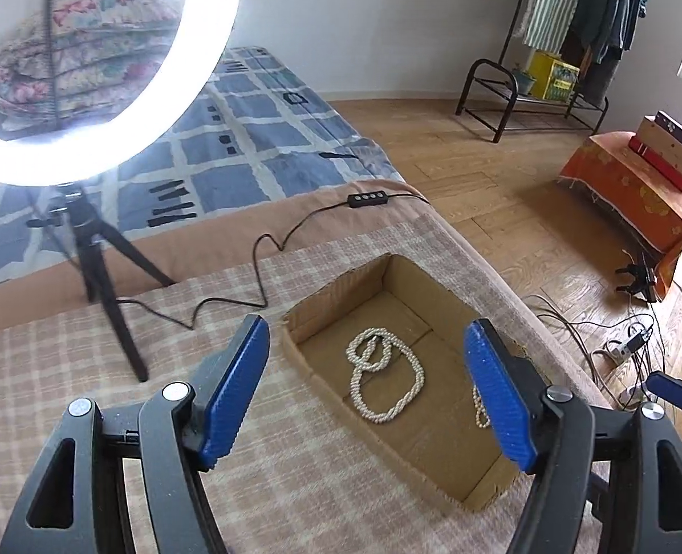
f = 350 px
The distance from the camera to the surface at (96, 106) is 0.71 metres.
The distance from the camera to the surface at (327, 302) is 0.38 metres.
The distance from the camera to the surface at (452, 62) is 1.72 metres.
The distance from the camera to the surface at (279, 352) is 0.37 metres.
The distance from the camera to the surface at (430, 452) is 0.31 metres.
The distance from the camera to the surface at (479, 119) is 1.65 metres.
